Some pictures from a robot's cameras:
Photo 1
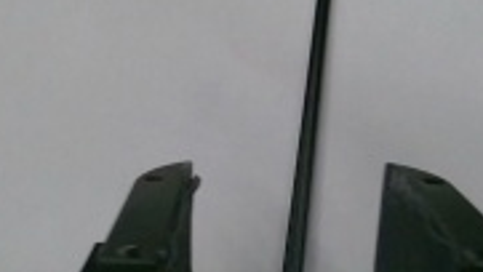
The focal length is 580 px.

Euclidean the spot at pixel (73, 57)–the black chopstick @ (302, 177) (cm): 9.5
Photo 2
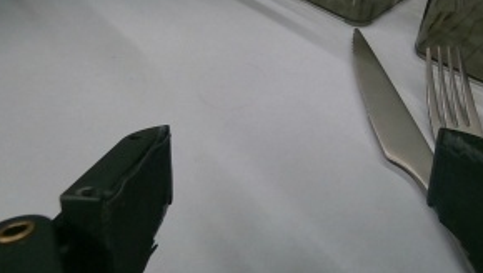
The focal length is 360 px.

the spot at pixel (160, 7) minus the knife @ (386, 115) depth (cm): 9.2
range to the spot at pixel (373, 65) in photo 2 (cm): 19.6
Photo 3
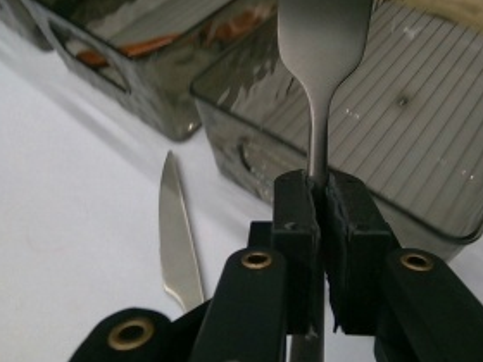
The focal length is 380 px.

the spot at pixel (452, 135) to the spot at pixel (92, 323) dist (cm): 25.5
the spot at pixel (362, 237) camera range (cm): 7.1
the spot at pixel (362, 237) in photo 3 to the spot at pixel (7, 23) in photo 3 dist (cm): 42.2
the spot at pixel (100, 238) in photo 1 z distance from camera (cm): 16.2
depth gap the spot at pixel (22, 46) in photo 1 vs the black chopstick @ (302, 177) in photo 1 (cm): 4.8
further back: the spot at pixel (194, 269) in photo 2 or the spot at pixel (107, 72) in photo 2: spot at pixel (107, 72) in photo 2
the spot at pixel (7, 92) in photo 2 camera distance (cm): 21.7
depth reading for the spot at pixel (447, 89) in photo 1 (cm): 17.3
